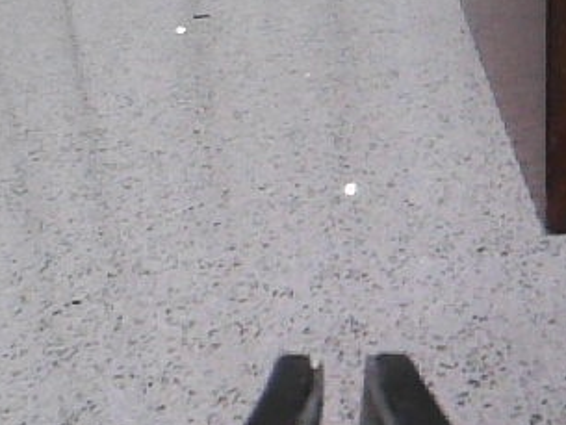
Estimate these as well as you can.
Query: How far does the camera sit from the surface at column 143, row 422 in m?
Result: about 0.239 metres
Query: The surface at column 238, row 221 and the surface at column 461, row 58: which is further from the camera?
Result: the surface at column 461, row 58
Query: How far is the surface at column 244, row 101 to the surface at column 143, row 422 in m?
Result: about 0.205 metres
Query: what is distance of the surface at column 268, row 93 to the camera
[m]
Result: about 0.421 metres
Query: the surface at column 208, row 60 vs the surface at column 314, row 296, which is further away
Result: the surface at column 208, row 60
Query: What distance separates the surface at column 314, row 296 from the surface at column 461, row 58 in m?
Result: about 0.200 metres
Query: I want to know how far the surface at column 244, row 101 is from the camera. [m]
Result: about 0.415 metres
